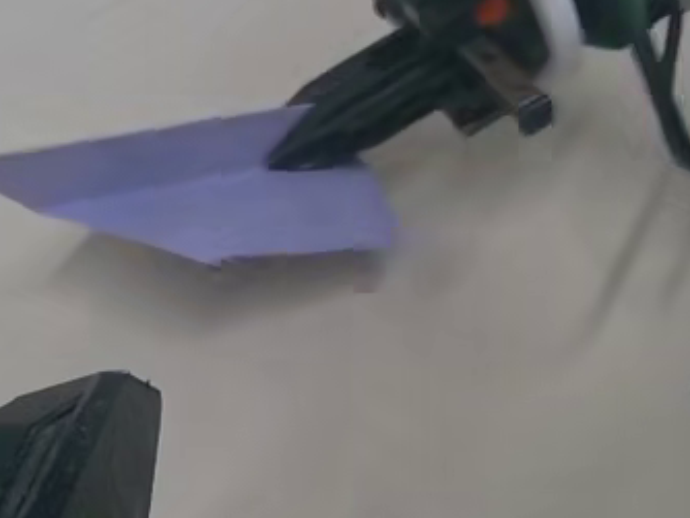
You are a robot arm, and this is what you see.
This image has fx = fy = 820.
**Question:** Is the surface at 213,203 more than 19 cm from where the picture was taken?
**Answer:** yes

**Question:** From the camera, how far is the surface at 438,15? Use cm.
**Answer:** around 29.7 cm

**Question:** The surface at 434,46 is how far from the surface at 505,265? Use cm.
**Answer:** around 9.4 cm

**Question:** Length of the straight line joining the surface at 213,203 and the surface at 438,15? Use cm.
**Answer:** around 10.5 cm

